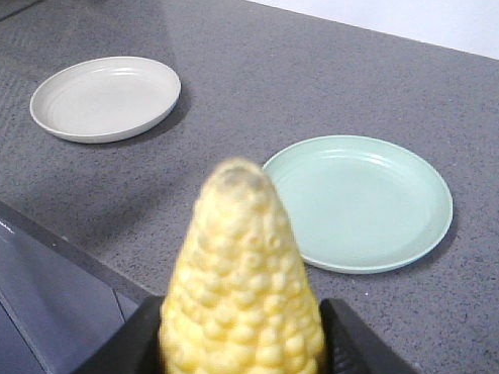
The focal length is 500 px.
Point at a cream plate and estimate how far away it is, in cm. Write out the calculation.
Position in the image: (107, 99)
Opposite edges: (32, 113), (180, 86)
Span in pixels = √((180 - 32)² + (113 - 86)²) = 150 px
Real span ≈ 19.8 cm
Distance from the camera = focal length × real span / span in pixels = 500 × 19.8 / 150 = 66.0 cm
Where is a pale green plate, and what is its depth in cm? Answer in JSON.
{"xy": [370, 207], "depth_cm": 52.8}
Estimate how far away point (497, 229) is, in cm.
50.5
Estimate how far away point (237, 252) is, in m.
0.09
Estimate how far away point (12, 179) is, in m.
0.60
